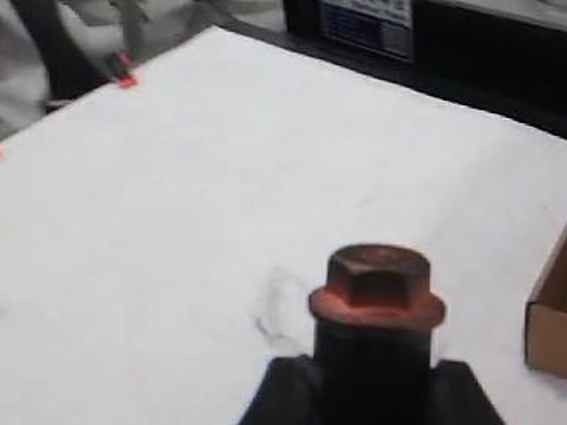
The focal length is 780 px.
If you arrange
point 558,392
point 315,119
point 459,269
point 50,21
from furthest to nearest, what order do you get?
point 50,21 → point 315,119 → point 459,269 → point 558,392

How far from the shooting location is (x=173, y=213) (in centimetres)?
56.5

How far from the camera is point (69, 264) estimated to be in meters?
0.541

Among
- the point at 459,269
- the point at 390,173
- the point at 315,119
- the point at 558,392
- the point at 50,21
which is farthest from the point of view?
the point at 50,21

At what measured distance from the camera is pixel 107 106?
0.698 m

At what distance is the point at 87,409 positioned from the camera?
442 mm

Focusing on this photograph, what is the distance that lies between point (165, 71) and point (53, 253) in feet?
0.803

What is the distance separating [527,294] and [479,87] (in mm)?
269

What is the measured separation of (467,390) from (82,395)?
380 mm

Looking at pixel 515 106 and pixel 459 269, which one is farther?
pixel 515 106

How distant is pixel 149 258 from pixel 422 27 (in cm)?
32.3

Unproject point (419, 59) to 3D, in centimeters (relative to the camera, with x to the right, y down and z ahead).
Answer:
(12.4, -14.0, 70.3)

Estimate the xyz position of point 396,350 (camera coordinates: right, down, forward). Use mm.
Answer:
(15, 19, 104)

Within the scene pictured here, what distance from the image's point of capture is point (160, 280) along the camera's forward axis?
0.513 metres

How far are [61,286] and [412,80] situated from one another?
34.9 cm

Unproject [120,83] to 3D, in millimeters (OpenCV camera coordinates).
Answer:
(-146, -116, 723)

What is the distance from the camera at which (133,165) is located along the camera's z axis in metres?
0.622

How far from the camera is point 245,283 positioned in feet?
1.630

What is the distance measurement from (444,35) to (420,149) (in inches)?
5.64

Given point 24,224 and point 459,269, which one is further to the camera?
point 24,224

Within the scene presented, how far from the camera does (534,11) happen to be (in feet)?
1.963

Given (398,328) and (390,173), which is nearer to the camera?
(398,328)

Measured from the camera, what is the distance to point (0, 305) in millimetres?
520
